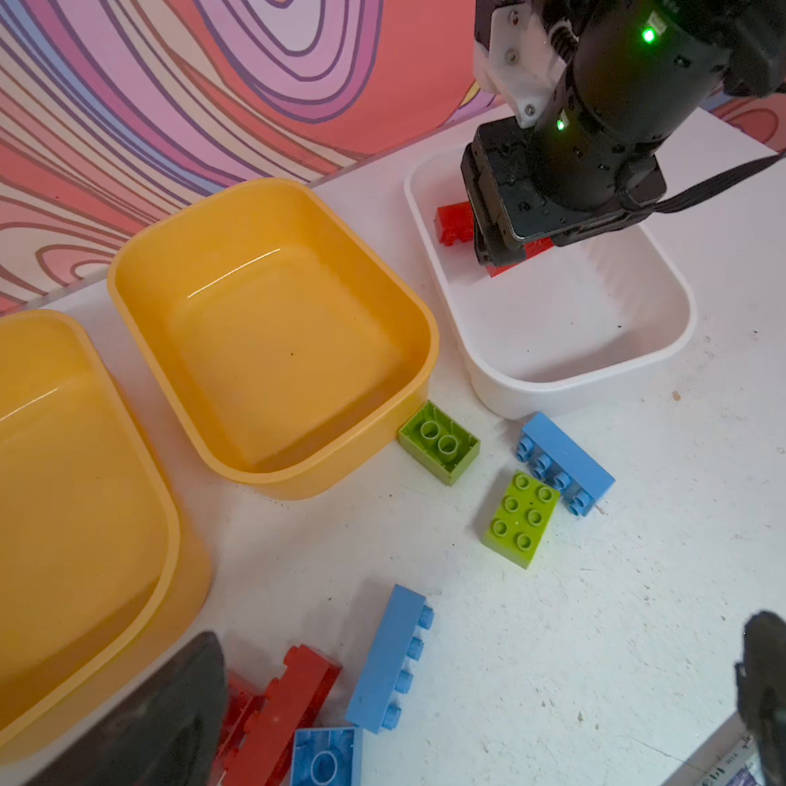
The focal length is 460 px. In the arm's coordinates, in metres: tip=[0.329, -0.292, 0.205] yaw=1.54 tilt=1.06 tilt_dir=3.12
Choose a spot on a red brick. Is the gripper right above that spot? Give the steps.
Red brick: at (278, 719)
Going straight down, the gripper lands at: (444, 705)
Error right in the picture: about -0.083 m
Error up in the picture: about -0.006 m
Picture right, in the arm's axes = (cos(yaw), sin(yaw)) = (cos(1.54), sin(1.54)) = (0.031, 1.000)
Picture up, in the arm's axes = (-sin(yaw), cos(yaw)) = (-1.000, 0.031)
Move = error right * picture right + error up * picture up = -0.083 * (0.031, 1.000) + (-0.006) * (-1.000, 0.031) = (0.003, -0.083) m
New position = tip + move = (0.329, -0.292) + (0.003, -0.083) = (0.332, -0.375) m
Distance to move = sqrt(0.003^2 + (-0.083)^2) = 0.083 m
Lined up (within 0.02 m)? 0.083 >= 0.02, so no
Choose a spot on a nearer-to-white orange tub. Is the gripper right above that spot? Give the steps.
Nearer-to-white orange tub: at (284, 481)
Going straight down, the gripper lands at: (444, 705)
Error right in the picture: about -0.090 m
Error up in the picture: about 0.098 m
Picture right, in the arm's axes = (cos(yaw), sin(yaw)) = (cos(1.54), sin(1.54)) = (0.031, 1.000)
Picture up, in the arm's axes = (-sin(yaw), cos(yaw)) = (-1.000, 0.031)
Move = error right * picture right + error up * picture up = -0.090 * (0.031, 1.000) + 0.098 * (-1.000, 0.031) = (-0.101, -0.087) m
New position = tip + move = (0.329, -0.292) + (-0.101, -0.087) = (0.228, -0.379) m
Distance to move = sqrt((-0.101)^2 + (-0.087)^2) = 0.133 m
Lined up (within 0.02 m)? 0.133 >= 0.02, so no
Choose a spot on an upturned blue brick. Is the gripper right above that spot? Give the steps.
Upturned blue brick: at (323, 772)
Going straight down, the gripper lands at: (444, 705)
Error right in the picture: about -0.061 m
Error up in the picture: about -0.027 m
Picture right, in the arm's axes = (cos(yaw), sin(yaw)) = (cos(1.54), sin(1.54)) = (0.031, 1.000)
Picture up, in the arm's axes = (-sin(yaw), cos(yaw)) = (-1.000, 0.031)
Move = error right * picture right + error up * picture up = -0.061 * (0.031, 1.000) + (-0.027) * (-1.000, 0.031) = (0.025, -0.062) m
New position = tip + move = (0.329, -0.292) + (0.025, -0.062) = (0.354, -0.354) m
Distance to move = sqrt(0.025^2 + (-0.062)^2) = 0.067 m
Lined up (within 0.02 m)? 0.067 >= 0.02, so no
